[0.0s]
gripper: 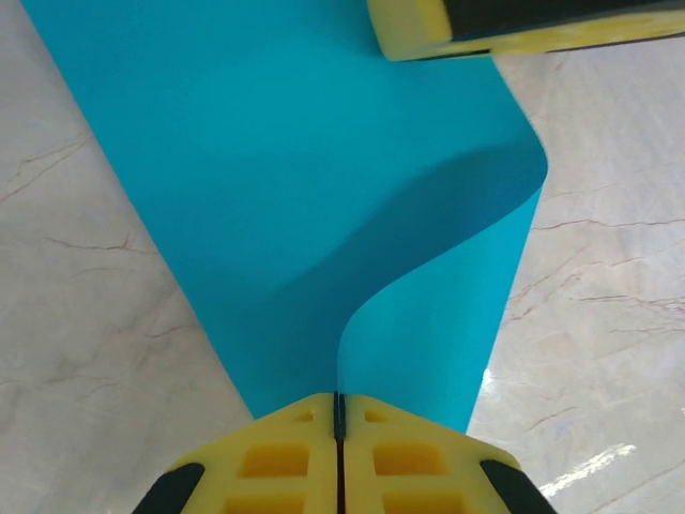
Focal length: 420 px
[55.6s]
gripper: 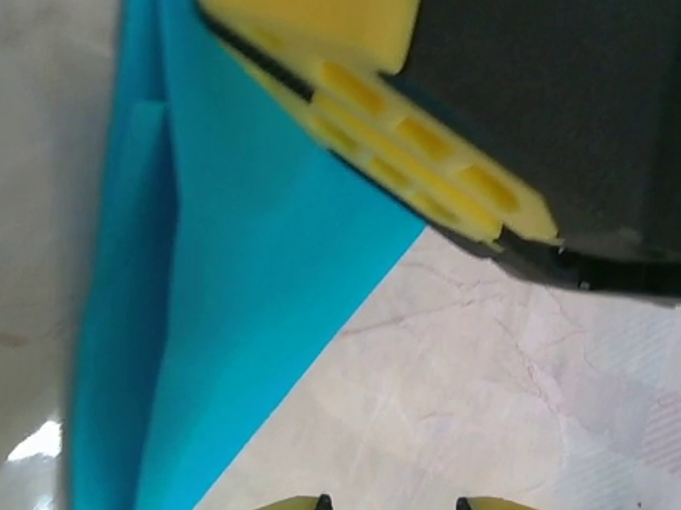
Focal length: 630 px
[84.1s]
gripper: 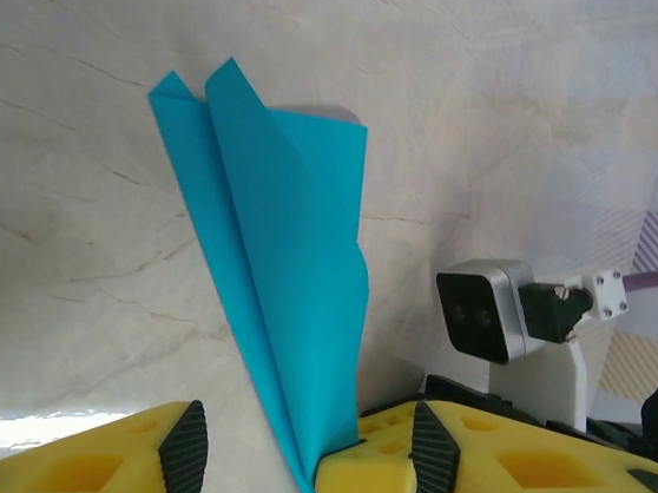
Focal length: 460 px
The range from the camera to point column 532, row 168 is 30.9 centimetres.
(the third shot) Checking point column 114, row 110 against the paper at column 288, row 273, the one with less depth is point column 114, row 110.
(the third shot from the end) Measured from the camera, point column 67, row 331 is 9.6 centimetres away.
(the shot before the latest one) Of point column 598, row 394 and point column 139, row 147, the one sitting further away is point column 598, row 394.
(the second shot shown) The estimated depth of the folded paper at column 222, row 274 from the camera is 11.8 centimetres.
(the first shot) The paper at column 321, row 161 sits 10.5 centimetres from the camera.
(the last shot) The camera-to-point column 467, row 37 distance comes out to 22.0 centimetres.
